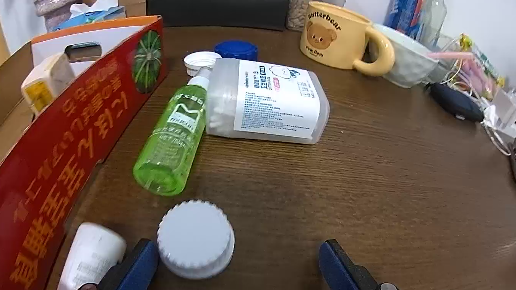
Prompt: How wide is the green bottle at pixel 162,166, so I know how far to open the claw, in millimeters?
Response: 29

Prompt: Let me know the depth of the green bottle at pixel 162,166. I need it in millimeters.
Response: 122

Prompt: How far away from the viewer does the yellow mug at pixel 336,35 sit, in millimeters?
Response: 237

Prompt: Compute the depth of the bowl at pixel 413,66 in camera coordinates. I need it in millimeters.
Response: 226

